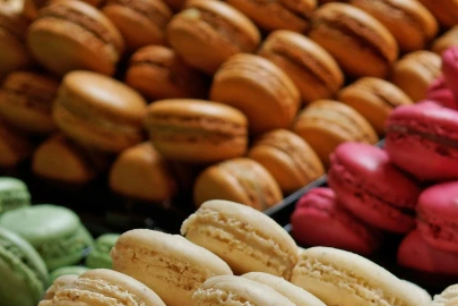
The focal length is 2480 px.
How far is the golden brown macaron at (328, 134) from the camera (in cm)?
107.2
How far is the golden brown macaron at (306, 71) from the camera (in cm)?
107.1
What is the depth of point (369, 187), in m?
0.943
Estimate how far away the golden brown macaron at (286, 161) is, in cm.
104.6
